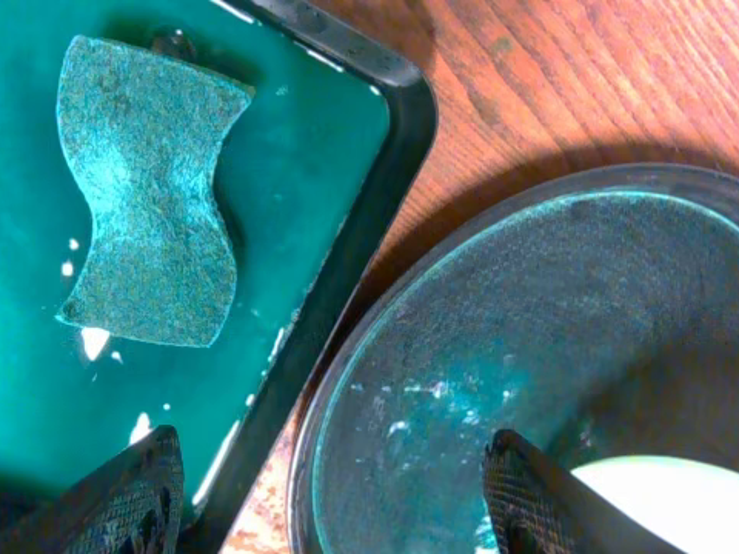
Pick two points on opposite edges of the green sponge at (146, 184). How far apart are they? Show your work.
Real span ≈ 11.3 cm
Endpoints: (134, 338), (158, 53)
Span in pixels = sqrt((158 - 134)^2 + (338 - 53)^2) = 286 px
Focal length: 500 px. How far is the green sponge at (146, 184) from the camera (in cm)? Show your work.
Depth = focal length * real span / span in pixels = 500 * 11.3 / 286 = 19.8 cm
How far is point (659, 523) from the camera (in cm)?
26.5
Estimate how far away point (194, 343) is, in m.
0.216
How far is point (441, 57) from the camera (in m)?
0.229
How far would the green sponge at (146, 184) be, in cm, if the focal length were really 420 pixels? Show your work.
Depth = focal length * real span / span in pixels = 420 * 11.3 / 286 = 16.6 cm
